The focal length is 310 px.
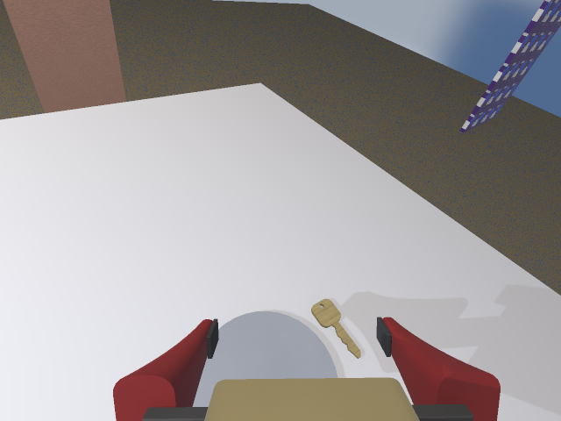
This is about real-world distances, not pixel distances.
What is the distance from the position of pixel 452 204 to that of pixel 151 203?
6.342 ft

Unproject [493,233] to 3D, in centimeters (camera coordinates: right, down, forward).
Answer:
(118.8, 13.0, 173.3)

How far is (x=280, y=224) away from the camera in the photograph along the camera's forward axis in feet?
1.10

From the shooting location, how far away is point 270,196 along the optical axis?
36.7 cm

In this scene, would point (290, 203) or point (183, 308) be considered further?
point (290, 203)

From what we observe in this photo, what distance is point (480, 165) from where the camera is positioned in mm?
2293

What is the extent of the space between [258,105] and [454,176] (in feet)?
6.54

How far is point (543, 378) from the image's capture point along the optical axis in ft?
0.87

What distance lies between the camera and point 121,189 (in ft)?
1.09

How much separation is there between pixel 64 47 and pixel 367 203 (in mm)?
1499

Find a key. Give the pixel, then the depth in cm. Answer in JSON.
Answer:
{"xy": [332, 319], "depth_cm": 26.4}

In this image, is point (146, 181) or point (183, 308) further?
point (146, 181)

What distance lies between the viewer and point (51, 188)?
0.32 meters

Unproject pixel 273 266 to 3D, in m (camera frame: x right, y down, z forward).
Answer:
(-0.007, 0.053, 0.296)

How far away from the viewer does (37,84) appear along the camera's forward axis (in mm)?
1304

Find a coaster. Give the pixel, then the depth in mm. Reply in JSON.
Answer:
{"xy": [264, 353], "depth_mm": 233}

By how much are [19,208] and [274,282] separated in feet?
0.82

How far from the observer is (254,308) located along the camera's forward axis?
0.26 metres

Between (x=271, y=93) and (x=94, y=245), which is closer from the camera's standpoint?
(x=94, y=245)
